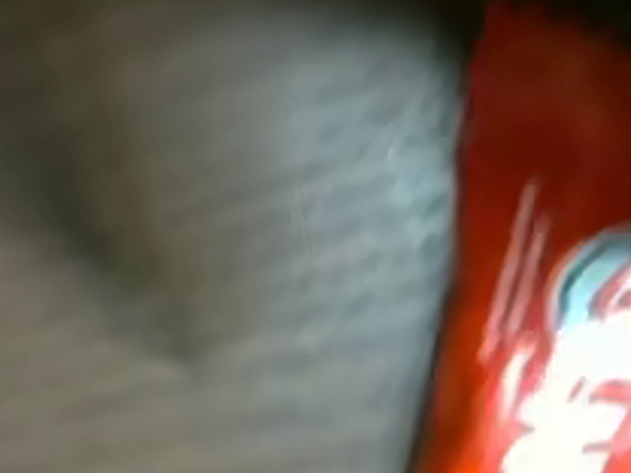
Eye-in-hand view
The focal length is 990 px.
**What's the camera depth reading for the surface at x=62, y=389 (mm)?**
120

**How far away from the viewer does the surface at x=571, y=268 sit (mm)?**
83

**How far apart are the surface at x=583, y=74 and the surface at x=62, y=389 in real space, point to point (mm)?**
72

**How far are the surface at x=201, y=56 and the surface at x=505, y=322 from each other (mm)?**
36

